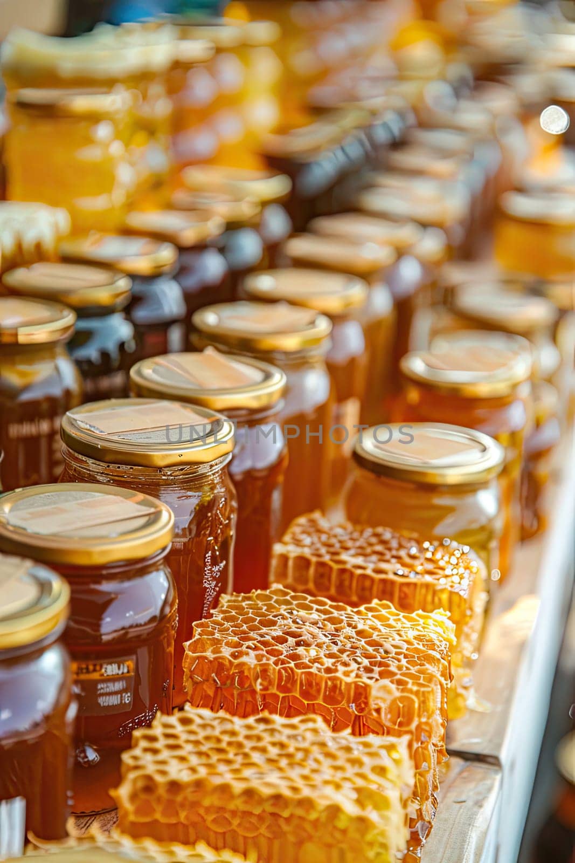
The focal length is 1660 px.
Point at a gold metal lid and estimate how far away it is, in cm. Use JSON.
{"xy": [146, 433], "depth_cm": 70.5}
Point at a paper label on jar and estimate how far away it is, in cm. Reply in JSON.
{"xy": [104, 685], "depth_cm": 63.0}
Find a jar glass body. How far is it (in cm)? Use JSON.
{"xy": [116, 664], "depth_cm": 63.0}
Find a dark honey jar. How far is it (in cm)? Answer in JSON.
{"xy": [172, 479], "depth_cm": 69.6}
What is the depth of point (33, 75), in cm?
100.7
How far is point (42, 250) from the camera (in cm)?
92.8
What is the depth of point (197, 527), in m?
0.714
